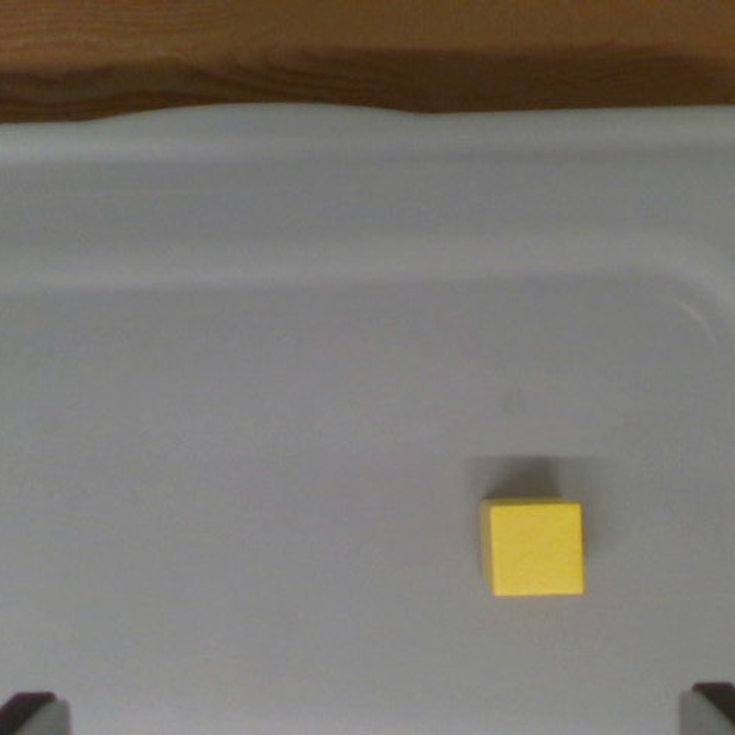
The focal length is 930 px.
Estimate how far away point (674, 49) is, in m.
0.506
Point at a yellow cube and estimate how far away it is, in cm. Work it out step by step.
Location: (535, 547)
Opposite edges: (483, 548), (582, 548)
Apparent span = 582 - 483 = 99 px
Physical span ≈ 4.7 cm
Distance = focal length · physical span / apparent span = 930 · 4.7 / 99 = 44.2 cm
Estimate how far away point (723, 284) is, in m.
0.493
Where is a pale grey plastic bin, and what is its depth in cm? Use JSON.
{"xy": [340, 201], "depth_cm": 49.0}
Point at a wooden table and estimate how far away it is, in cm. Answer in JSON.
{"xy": [187, 54], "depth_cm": 50.1}
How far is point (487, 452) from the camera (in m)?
0.493
